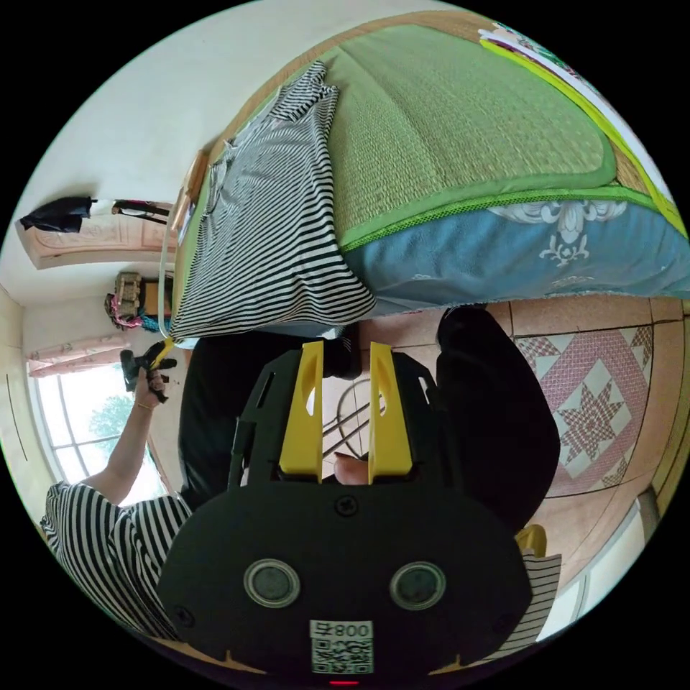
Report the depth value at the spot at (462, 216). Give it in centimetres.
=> 14.4
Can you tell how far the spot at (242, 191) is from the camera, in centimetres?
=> 35.5
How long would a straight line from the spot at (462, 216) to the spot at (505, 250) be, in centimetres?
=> 6.3
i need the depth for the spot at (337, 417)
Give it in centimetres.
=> 115.6
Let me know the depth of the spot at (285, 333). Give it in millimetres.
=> 570
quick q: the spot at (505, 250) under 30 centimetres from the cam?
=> yes
